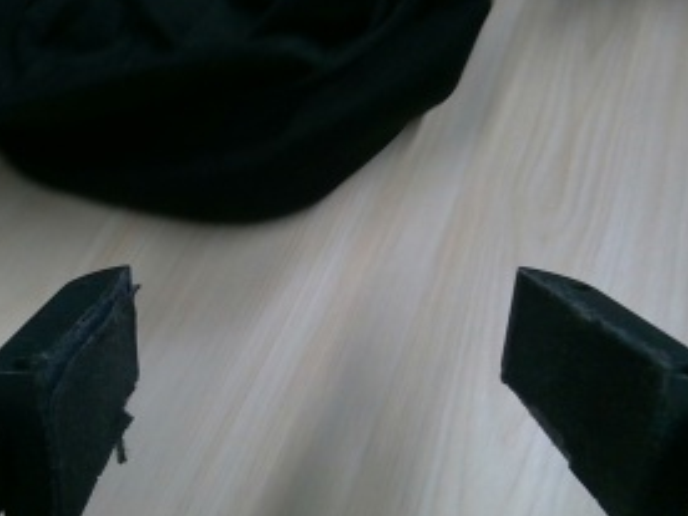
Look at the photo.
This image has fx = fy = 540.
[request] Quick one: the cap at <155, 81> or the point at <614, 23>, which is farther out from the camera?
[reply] point at <614, 23>
